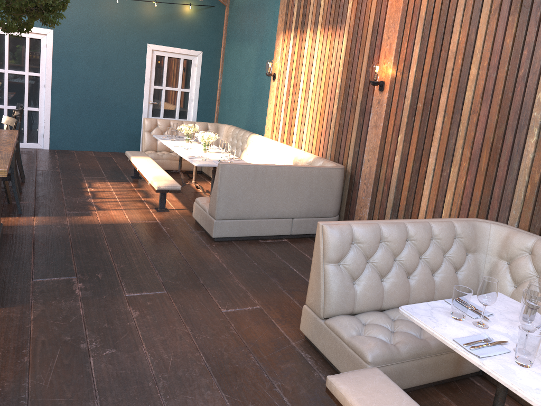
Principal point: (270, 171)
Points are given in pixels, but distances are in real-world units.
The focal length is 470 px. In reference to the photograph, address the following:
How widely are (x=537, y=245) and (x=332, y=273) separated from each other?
1567mm

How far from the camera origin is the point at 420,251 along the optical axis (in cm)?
339

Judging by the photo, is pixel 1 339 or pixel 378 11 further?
pixel 378 11

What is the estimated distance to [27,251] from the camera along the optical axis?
13.7 ft

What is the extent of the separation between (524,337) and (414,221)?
5.01ft

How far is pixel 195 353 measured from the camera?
116 inches

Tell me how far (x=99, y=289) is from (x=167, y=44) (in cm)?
681

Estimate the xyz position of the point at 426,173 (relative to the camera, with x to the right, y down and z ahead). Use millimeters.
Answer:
(1547, 17, 4632)

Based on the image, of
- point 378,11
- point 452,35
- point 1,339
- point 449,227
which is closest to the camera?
point 1,339

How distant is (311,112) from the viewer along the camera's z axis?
6.56 metres

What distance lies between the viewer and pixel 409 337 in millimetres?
2838

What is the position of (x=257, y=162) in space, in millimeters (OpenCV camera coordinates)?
(-207, -142, 7473)

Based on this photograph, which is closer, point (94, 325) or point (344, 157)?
point (94, 325)

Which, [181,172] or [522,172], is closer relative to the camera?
[522,172]

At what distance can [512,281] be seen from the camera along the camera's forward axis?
11.3 ft

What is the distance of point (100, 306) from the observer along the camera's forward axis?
11.1 feet

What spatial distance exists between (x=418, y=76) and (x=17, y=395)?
4.21 metres

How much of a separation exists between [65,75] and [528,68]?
25.7 ft

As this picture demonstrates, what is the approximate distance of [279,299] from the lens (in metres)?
3.84

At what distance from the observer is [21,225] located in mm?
4777

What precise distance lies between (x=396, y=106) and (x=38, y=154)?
6.46 meters

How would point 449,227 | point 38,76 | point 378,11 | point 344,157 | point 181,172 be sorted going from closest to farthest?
point 449,227 < point 378,11 < point 344,157 < point 181,172 < point 38,76

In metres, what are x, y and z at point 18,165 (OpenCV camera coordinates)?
(-3.40, -0.08, 6.31)
